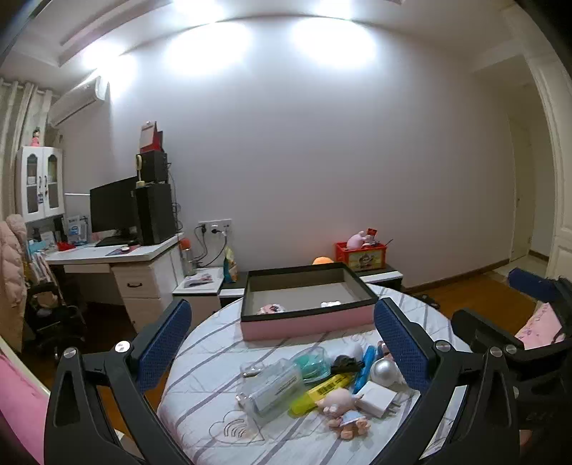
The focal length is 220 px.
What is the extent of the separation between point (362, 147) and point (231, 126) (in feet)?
3.135

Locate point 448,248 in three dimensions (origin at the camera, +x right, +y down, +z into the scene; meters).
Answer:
(1.608, 0.119, 1.661)

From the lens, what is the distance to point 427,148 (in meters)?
1.467

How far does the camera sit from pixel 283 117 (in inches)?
54.41

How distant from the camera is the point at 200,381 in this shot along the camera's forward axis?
0.277m

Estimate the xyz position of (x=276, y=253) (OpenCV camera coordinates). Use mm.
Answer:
(-30, 127, 1576)

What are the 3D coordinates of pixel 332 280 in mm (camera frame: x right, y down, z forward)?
(147, 128, 614)

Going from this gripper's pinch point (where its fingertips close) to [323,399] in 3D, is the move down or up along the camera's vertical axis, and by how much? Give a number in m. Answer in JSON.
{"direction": "down", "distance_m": 0.179}

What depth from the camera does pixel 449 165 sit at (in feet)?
4.929

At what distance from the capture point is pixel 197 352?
1.144 ft

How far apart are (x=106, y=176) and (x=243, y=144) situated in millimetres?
1226

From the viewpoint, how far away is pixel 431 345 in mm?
61

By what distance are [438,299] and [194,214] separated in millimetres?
2126

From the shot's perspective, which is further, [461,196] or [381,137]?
[461,196]

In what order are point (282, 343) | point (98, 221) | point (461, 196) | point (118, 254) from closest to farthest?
point (282, 343)
point (118, 254)
point (98, 221)
point (461, 196)

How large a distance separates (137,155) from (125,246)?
59.4cm

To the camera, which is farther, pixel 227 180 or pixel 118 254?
pixel 227 180

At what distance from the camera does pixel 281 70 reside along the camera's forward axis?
130.0cm

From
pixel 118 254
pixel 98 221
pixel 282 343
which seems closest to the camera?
pixel 282 343

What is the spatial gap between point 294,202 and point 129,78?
1.861 m

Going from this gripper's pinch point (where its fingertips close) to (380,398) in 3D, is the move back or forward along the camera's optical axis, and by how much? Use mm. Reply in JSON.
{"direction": "forward", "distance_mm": 77}

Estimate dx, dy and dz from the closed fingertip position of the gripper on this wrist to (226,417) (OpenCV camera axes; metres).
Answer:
(-0.073, 0.207, 0.082)

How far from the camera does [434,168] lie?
4.937 ft

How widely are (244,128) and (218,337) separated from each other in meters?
1.372

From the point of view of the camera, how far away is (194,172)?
142.9 centimetres

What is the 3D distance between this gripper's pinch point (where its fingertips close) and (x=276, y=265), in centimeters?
147.7

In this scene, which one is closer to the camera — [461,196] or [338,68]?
[338,68]
